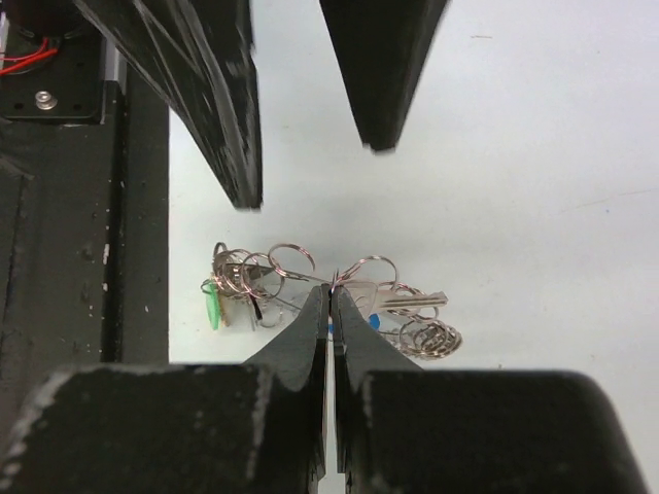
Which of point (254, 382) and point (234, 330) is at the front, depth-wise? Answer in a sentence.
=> Point (254, 382) is in front.
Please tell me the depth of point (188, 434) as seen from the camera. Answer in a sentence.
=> I'd say 0.031 m.
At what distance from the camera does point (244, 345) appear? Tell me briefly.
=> Maybe 0.293 m.
